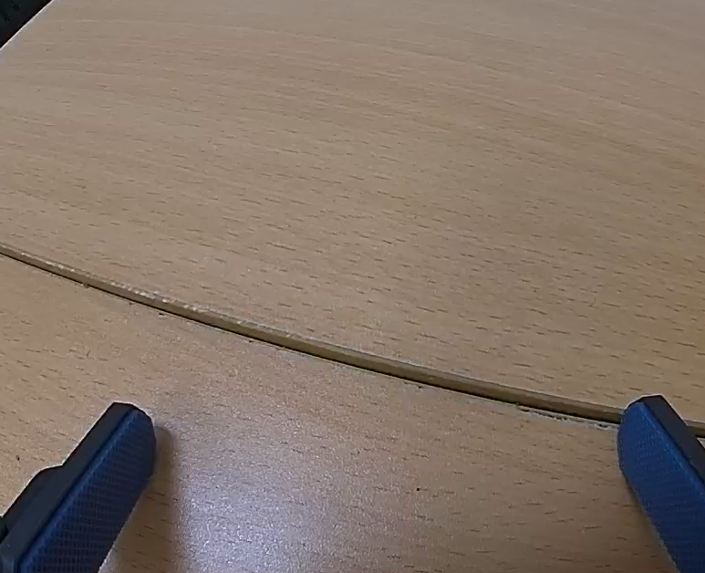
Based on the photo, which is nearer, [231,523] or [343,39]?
[231,523]

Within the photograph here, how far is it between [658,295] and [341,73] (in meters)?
0.12

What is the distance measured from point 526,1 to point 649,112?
0.08 metres

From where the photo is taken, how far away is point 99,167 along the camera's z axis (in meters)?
0.17

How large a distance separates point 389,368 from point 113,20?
0.668ft

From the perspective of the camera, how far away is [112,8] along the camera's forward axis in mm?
225

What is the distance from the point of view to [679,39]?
193mm

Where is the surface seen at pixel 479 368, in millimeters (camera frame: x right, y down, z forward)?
(29, 19, 124)

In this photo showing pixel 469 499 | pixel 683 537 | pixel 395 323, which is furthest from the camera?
pixel 395 323

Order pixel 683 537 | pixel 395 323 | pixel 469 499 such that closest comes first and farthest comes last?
pixel 683 537 < pixel 469 499 < pixel 395 323

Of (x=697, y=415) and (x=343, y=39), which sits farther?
(x=343, y=39)

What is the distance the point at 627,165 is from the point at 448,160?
0.06m

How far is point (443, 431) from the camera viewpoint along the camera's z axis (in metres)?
0.12

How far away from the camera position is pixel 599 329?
0.13m

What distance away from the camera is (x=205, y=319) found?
0.14m

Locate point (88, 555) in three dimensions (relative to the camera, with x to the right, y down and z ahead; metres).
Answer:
(-0.045, 0.046, 0.079)

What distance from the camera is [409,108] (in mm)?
172

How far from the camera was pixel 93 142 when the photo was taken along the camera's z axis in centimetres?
17.4

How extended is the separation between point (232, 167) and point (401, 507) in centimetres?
10.7

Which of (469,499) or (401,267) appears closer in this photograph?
(469,499)

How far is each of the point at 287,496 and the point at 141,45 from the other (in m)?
0.18

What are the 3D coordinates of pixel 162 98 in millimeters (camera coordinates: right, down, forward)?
(-68, -65, 183)

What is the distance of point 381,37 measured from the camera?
7.61 inches
